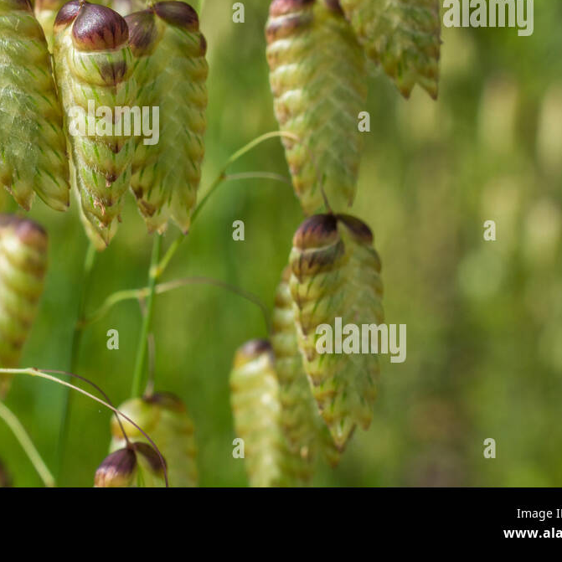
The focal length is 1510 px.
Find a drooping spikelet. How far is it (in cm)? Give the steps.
Position in the image: (96, 110)
Endpoints: (88, 3), (105, 245)
Size in the image = sqrt((105 - 88)^2 + (245 - 3)^2) = 243 px
Real size ≈ 1.6 cm
Depth = focal length * real size / size in the image = 1510 * 1.6 / 243 = 9.9 cm
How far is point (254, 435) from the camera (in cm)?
13.6
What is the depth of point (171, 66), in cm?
11.3
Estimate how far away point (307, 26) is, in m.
0.124
